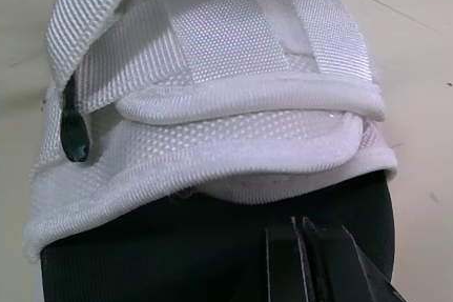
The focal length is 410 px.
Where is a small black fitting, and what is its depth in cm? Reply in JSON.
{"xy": [74, 132], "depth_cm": 10.2}
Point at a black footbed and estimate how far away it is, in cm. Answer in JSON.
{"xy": [183, 301], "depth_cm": 9.6}
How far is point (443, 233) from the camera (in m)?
0.129
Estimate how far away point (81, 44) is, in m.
0.096
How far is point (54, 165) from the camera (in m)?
0.110
